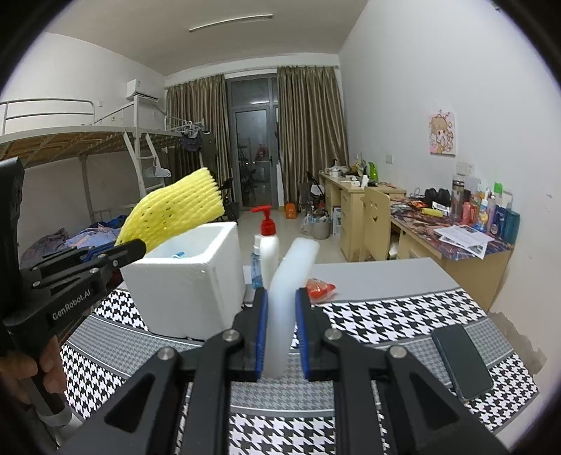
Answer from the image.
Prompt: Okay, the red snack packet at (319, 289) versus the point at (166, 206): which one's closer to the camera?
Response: the point at (166, 206)

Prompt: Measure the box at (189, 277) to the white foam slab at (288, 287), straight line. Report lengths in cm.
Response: 19.0 centimetres

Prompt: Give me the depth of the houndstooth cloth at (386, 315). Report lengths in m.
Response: 0.355 metres

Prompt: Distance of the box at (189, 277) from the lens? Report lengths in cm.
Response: 26.8 centimetres

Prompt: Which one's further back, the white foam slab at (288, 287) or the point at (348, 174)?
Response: the point at (348, 174)

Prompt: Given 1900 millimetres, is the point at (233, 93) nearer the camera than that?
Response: no

